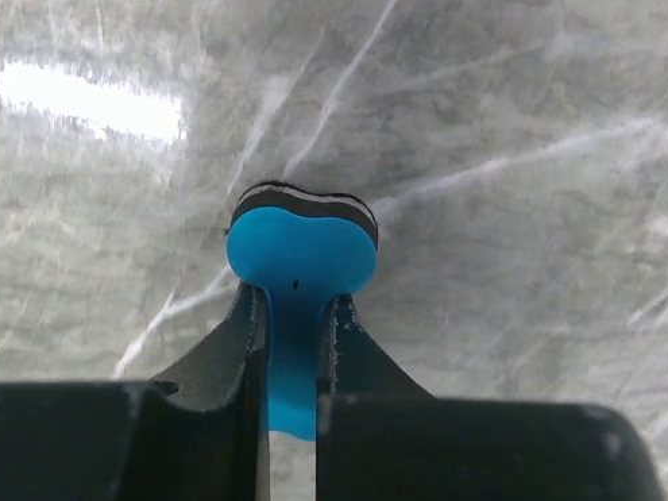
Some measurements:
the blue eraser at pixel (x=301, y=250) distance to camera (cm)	12.5
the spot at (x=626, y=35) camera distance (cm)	13.0
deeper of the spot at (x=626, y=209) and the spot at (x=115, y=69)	spot at (x=626, y=209)
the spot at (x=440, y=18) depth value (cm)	12.3
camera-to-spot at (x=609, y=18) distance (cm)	12.8
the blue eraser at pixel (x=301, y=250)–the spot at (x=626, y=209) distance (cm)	10.0
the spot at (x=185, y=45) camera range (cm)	12.0
